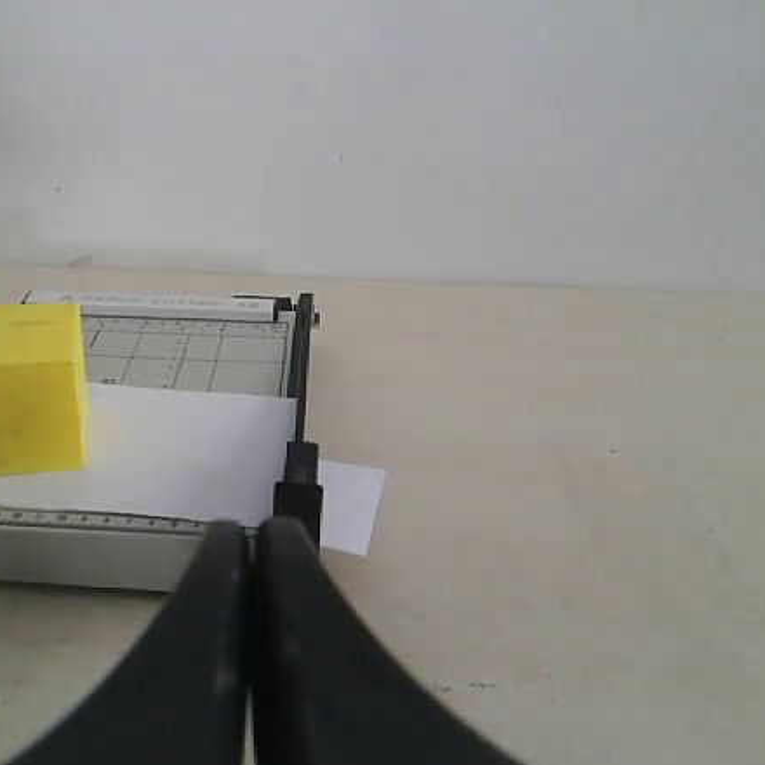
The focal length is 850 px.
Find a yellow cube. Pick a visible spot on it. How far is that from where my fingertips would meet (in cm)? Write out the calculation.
Where the fingertips would meet: pixel (252, 579), depth ≈ 12.0 cm
Yellow cube: pixel (14, 390), depth ≈ 38.3 cm
Ahead = object depth - fingertip depth = 38.3 - 12.0 = 26.3 cm
Right of the fingertips ≈ -10.7 cm
Down from the fingertips ≈ -1.5 cm
Straight-line distance = √(ahead² + right² + down²) = √(26.3² + (-10.7)² + (-1.5)²) = 28.4 cm
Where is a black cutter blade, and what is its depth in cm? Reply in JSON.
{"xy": [298, 378], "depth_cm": 46.6}
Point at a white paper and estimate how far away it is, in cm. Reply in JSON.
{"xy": [174, 449], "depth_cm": 42.0}
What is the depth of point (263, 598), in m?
0.095
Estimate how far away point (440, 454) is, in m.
0.481
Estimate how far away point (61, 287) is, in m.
0.677
